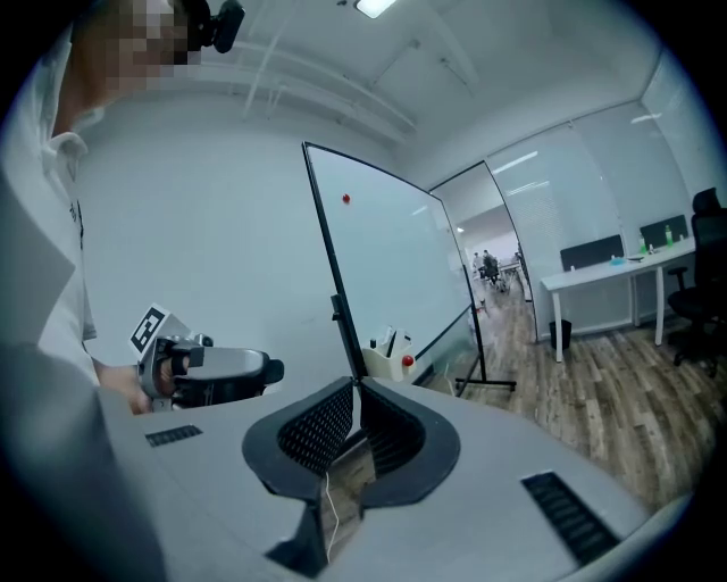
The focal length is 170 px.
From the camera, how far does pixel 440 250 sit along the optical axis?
96.5 centimetres

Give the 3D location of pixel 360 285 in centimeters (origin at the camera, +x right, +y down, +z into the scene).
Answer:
(-0.9, -1.8, 51.0)

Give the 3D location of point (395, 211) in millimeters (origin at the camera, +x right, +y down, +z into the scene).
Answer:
(144, -360, 724)

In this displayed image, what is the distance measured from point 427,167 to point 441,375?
2702 millimetres

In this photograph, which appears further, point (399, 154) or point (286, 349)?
point (399, 154)

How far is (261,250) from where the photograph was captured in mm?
1001

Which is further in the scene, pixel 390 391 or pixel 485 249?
pixel 485 249

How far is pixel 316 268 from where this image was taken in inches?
47.79

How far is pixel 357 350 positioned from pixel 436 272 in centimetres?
64.2

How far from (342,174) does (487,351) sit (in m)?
2.341

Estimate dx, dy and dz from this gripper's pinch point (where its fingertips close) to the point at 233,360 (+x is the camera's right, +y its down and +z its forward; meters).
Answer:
(-0.106, 0.007, 0.016)

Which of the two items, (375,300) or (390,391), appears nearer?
(390,391)

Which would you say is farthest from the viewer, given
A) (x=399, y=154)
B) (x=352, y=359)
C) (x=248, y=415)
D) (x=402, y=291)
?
(x=399, y=154)

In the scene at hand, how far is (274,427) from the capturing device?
52 mm

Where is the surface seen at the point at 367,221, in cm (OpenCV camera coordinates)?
(1.3, -25.4, 58.7)

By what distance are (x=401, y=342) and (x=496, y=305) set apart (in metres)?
3.249

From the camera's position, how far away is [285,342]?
1.001 m

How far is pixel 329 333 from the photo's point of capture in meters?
1.190

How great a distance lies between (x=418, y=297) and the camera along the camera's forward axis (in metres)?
0.707

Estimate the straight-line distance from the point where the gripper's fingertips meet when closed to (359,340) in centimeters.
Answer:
37.1

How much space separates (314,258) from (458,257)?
1.076 metres

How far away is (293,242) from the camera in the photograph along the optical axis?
1138mm

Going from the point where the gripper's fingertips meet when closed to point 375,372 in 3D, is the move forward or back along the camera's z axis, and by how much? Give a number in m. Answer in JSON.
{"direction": "forward", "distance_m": 0.330}

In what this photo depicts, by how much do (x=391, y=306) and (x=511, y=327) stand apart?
2571 millimetres

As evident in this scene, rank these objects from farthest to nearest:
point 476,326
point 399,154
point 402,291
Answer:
point 399,154 → point 476,326 → point 402,291

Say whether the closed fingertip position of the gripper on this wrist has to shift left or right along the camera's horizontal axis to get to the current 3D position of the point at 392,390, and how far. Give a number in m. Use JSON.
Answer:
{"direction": "right", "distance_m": 0.023}

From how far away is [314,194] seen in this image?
46.6 cm
